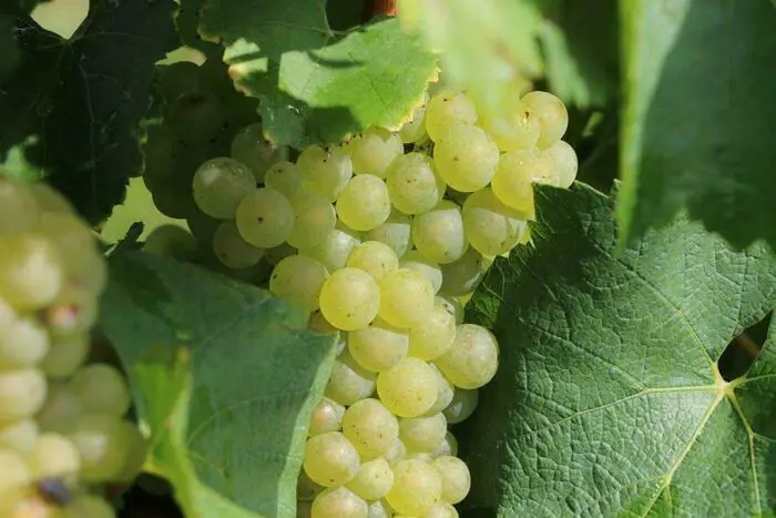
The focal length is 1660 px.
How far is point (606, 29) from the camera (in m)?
0.316
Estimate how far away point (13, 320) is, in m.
0.278
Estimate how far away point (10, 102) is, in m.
0.372
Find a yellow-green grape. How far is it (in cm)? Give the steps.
Pixel: (466, 158)
Edge pixels: (456, 125), (476, 190)
Size in pixels = sqrt((476 - 456)**2 + (190 - 125)**2) = 68 px
True size ~ 1.4 cm
Depth = focal length * true size / size in pixels = 1660 * 1.4 / 68 = 34.2 cm
